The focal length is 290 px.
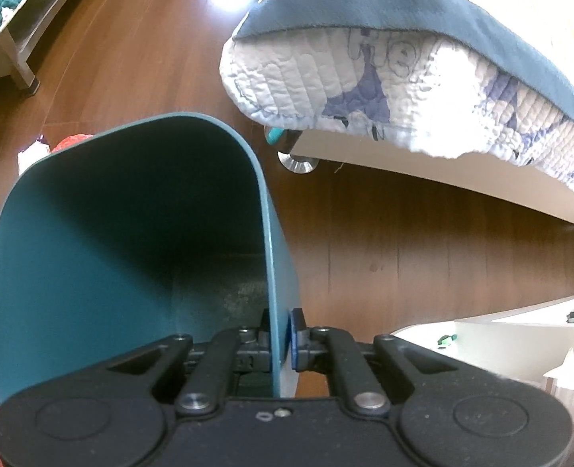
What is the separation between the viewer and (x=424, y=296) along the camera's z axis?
52.2cm

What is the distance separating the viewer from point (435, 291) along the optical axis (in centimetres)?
53.1

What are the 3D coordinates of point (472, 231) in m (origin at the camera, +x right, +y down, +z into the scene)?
(0.422, -0.007, 0.584)

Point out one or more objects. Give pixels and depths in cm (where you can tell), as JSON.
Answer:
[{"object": "teal bin", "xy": [91, 229]}, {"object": "quilted blue-and-white cover", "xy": [369, 90], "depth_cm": 19.1}]

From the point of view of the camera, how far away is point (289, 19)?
15.9 centimetres

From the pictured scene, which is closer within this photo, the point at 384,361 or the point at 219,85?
the point at 384,361

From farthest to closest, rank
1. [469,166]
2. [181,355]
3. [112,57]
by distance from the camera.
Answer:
[112,57]
[469,166]
[181,355]

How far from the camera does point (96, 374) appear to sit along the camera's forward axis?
0.055 metres

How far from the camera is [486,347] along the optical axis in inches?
15.74

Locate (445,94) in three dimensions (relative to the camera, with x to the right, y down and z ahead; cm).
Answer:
(9.6, -8.6, 14.9)

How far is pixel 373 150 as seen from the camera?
0.292 m

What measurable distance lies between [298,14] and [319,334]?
0.612 feet

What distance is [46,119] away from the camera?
395 millimetres

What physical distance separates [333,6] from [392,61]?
54 millimetres

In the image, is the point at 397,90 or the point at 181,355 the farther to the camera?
the point at 397,90

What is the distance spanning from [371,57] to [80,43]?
0.644m

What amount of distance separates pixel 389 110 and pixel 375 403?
0.185m

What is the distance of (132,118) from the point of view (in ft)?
1.448
